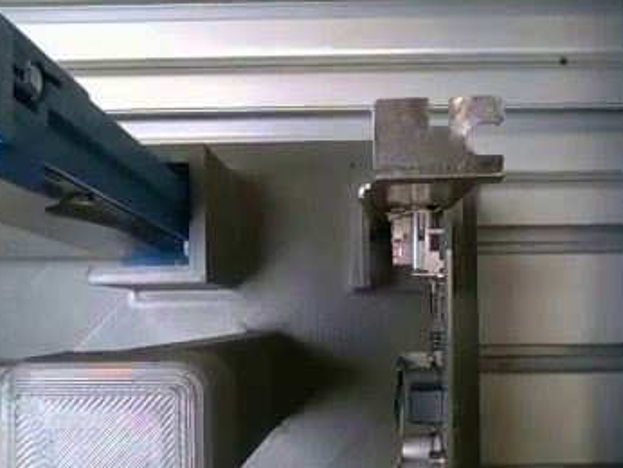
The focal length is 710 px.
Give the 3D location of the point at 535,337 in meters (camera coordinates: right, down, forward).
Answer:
(0.074, 0.034, 0.228)

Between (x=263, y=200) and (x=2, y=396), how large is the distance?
0.15 metres

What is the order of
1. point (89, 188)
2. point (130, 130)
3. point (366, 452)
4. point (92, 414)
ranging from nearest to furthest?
point (92, 414), point (89, 188), point (366, 452), point (130, 130)

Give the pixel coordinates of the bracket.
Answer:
[433,157]

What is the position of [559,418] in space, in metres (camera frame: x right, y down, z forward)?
(0.082, 0.061, 0.224)

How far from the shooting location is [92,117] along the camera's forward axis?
0.447 ft

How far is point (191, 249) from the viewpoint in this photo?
196 millimetres

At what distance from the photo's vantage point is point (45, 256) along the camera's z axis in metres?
0.23

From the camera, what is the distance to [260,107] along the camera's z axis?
246mm

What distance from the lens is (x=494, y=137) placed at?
237mm

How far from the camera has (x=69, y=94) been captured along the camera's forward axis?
0.13 m

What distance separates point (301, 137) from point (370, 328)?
68 millimetres

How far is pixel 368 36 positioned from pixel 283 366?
4.48 inches

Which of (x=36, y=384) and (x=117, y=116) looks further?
(x=117, y=116)

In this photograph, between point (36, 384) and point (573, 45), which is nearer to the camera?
point (36, 384)

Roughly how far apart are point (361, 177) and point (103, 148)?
10.9 cm

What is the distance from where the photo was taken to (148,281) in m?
0.20

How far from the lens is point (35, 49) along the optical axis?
0.379ft

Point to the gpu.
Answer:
(456,409)
